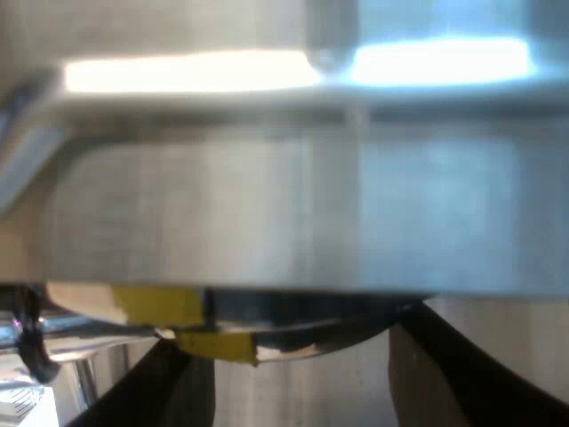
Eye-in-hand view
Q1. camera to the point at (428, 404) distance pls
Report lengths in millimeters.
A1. Approximately 96 mm.

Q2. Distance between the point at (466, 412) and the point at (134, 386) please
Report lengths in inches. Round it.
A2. Approximately 2 in.

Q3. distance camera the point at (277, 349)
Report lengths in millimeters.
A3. Approximately 91 mm.

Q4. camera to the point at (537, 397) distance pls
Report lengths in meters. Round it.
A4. Approximately 0.08 m.

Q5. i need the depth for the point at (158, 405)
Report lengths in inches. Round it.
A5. Approximately 3 in.

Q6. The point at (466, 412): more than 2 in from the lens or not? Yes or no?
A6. Yes.

